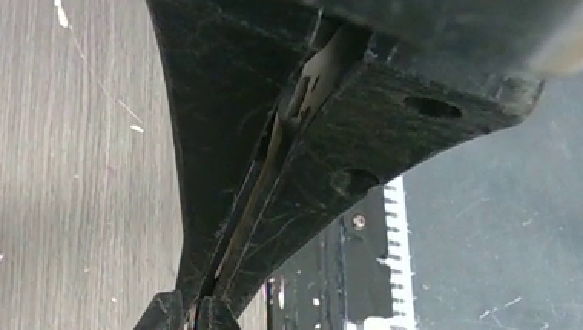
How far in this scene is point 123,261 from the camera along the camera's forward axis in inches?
15.22

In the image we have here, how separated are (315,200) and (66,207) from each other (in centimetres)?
28.1

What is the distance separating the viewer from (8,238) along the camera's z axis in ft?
1.148

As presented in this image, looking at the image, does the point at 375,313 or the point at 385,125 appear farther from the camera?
the point at 375,313

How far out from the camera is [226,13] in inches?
3.70

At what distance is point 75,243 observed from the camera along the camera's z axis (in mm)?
373

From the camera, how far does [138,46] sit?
44.1 cm

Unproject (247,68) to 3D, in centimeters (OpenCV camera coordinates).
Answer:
(-0.7, -1.5, 10.6)

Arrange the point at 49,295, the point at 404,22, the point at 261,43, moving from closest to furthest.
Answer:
the point at 404,22
the point at 261,43
the point at 49,295

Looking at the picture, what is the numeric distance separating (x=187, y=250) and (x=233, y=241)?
0.041 ft

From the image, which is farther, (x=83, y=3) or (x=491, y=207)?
(x=491, y=207)

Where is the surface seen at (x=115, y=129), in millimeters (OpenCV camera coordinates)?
(-111, -22, 411)

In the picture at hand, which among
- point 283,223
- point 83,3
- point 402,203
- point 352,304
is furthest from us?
point 402,203

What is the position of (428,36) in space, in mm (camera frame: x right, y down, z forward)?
(15, -14, 79)

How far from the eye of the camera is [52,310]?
0.352m

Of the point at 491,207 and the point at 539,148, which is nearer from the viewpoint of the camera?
the point at 491,207

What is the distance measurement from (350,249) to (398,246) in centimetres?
4.9

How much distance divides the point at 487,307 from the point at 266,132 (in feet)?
1.578

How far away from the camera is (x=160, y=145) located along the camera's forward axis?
0.427 m

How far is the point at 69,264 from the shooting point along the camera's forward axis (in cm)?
36.6

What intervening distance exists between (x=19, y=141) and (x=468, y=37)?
1.125ft

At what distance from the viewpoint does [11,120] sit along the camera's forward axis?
0.373 m

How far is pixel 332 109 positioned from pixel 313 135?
0.41 inches
